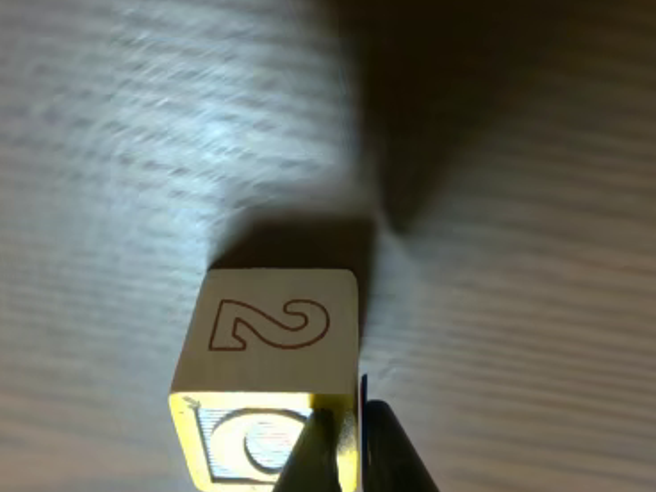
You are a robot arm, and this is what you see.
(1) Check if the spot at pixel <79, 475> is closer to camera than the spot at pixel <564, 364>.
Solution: No
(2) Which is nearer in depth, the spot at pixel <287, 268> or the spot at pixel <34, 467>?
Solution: The spot at pixel <287, 268> is closest.
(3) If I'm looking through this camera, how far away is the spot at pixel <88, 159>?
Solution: Estimated at 10.1 cm.
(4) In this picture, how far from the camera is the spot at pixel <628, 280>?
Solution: Roughly 11.2 cm from the viewpoint.
